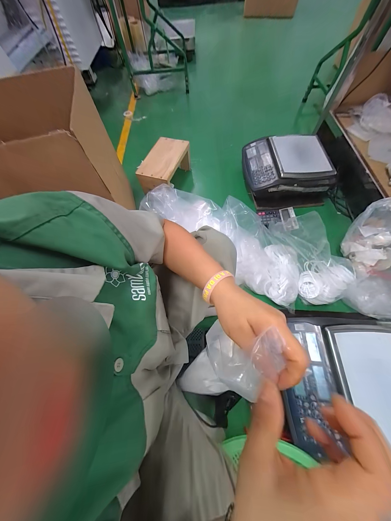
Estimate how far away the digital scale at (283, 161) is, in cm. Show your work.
Opposite edges: (242, 170), (333, 166)
Actual span: about 44.5 cm
Span in pixels = sqrt((333 - 242)^2 + (170 - 166)^2) = 91 px
Focal length: about 180 px
Distance = focal length * actual span / span in pixels = 180 * 44.5 / 91 = 88.0 cm
